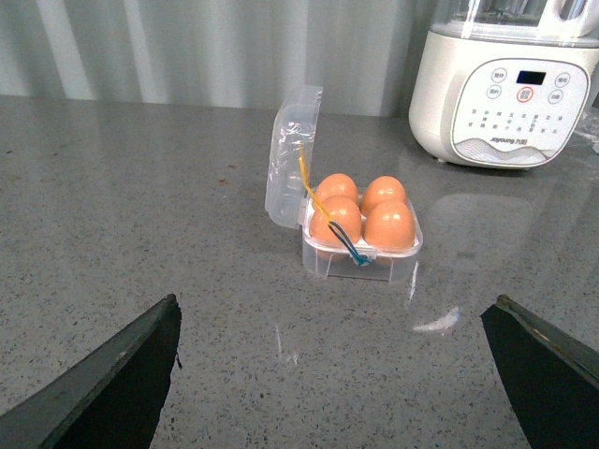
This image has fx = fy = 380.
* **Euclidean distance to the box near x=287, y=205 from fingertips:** 19.8 cm
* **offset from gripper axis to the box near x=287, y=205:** 1.7 cm left / 6.1 cm down
